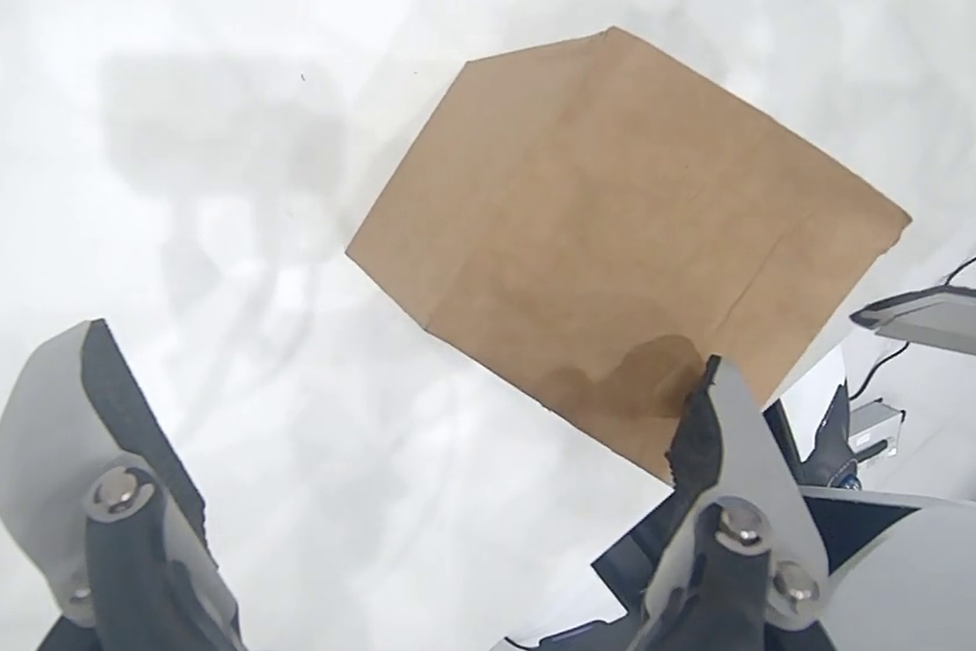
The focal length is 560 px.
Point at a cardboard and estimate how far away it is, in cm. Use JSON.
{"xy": [589, 218], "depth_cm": 12.0}
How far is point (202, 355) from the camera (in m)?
0.191
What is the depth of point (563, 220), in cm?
12.1
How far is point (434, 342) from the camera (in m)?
0.223
